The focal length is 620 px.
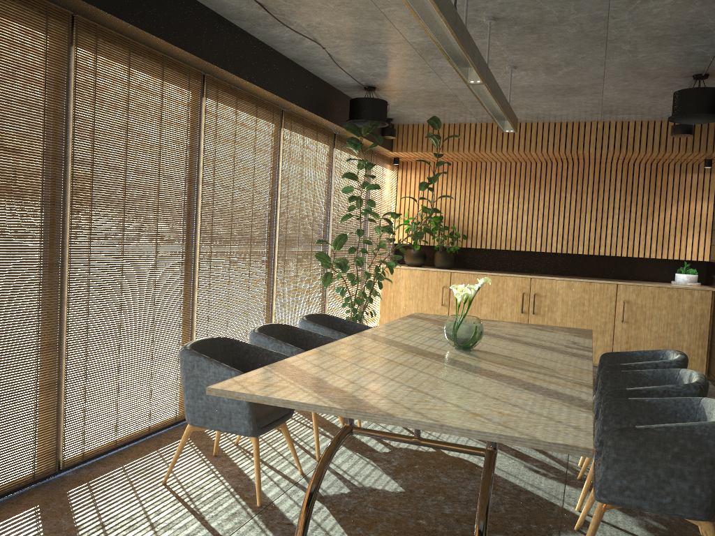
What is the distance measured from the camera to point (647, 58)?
18.7 ft

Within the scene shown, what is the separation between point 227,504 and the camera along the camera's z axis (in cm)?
389

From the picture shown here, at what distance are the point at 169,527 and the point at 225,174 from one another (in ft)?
10.7

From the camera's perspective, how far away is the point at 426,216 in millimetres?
10832

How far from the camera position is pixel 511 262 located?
10.3 meters

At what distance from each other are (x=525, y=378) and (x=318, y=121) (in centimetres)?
462

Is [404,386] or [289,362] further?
[289,362]

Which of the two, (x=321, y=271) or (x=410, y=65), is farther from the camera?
(x=321, y=271)

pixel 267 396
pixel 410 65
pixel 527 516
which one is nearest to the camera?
pixel 267 396

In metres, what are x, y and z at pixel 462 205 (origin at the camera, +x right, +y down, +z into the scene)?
(1.77, -1.05, 10.40)

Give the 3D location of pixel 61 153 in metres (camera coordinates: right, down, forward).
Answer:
(-1.92, -0.74, 4.01)

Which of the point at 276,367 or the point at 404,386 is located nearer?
the point at 404,386

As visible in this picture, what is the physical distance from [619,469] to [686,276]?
6.88m

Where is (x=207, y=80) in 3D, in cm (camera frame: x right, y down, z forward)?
(-132, -164, 543)

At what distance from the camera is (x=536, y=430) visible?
8.77 feet

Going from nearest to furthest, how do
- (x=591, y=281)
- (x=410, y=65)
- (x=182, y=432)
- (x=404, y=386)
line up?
(x=404, y=386) → (x=182, y=432) → (x=410, y=65) → (x=591, y=281)

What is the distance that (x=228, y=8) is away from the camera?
4962 millimetres

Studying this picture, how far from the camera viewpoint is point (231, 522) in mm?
3650

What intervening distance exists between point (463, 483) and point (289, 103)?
410 centimetres

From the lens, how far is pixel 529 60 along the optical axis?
593 cm

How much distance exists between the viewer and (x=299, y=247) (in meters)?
7.37

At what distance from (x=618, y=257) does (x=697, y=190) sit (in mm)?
1468

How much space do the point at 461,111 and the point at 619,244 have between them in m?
3.38
